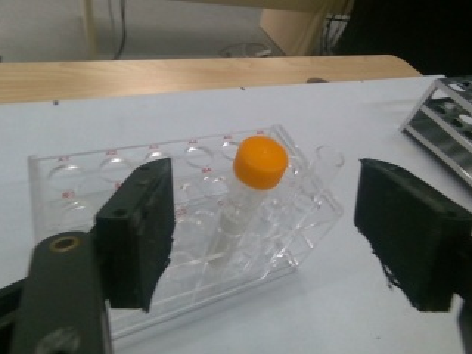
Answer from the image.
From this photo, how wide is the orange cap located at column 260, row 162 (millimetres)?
20 mm
